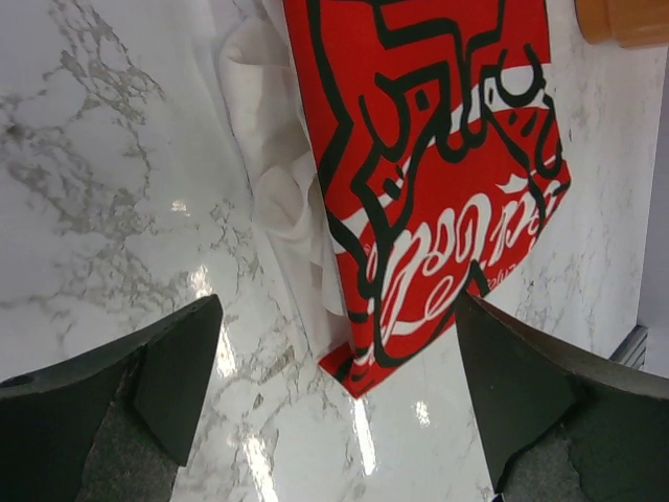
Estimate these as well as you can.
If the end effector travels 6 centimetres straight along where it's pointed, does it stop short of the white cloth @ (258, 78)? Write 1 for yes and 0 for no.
1
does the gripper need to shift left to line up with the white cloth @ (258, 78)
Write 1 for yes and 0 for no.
1
